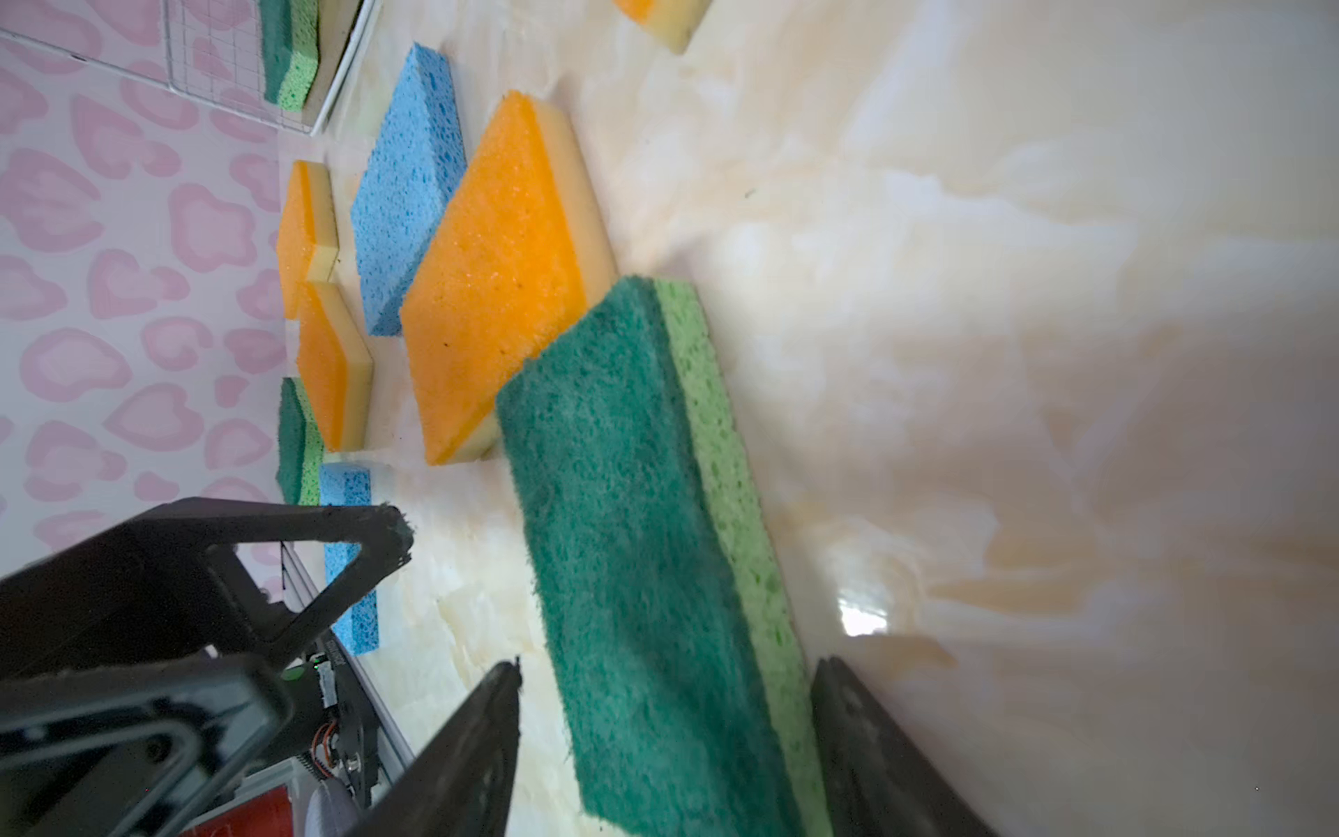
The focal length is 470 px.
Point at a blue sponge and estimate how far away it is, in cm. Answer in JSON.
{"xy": [415, 167], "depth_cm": 20.2}
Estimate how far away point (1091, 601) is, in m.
0.068
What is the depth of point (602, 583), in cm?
11.4
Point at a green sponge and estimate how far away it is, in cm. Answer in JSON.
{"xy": [657, 579], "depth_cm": 10.0}
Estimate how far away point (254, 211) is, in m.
0.571
